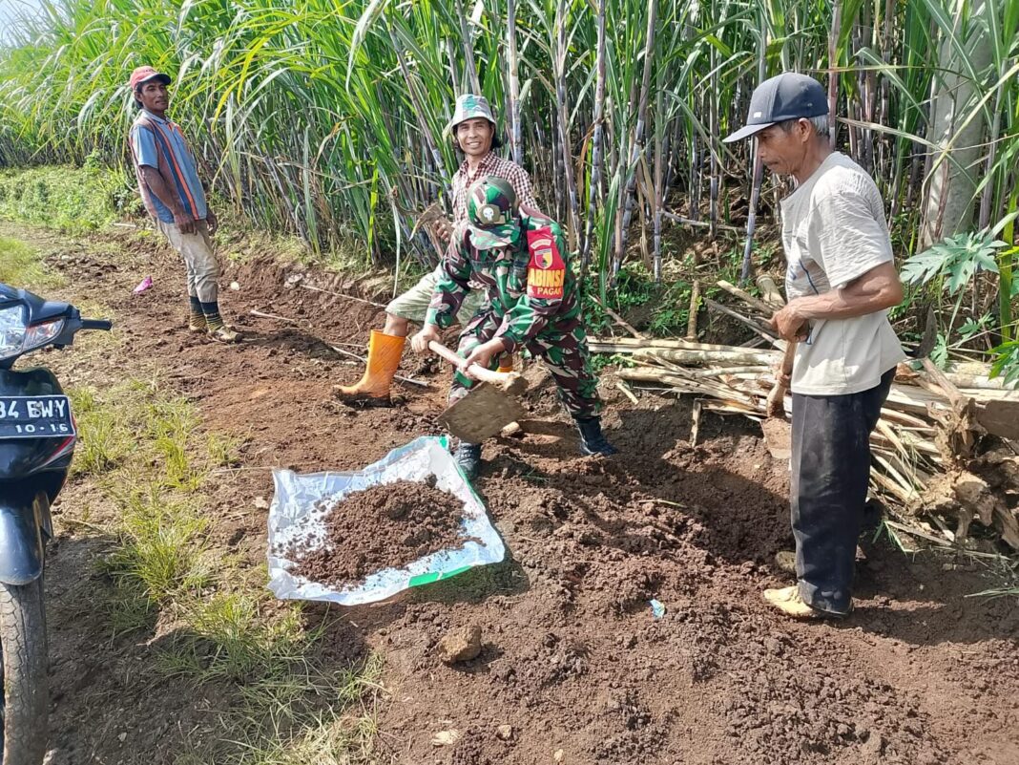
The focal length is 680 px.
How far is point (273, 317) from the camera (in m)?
4.504
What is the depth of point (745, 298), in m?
2.709
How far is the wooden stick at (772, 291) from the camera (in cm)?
278.9
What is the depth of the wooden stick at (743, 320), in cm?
273.8
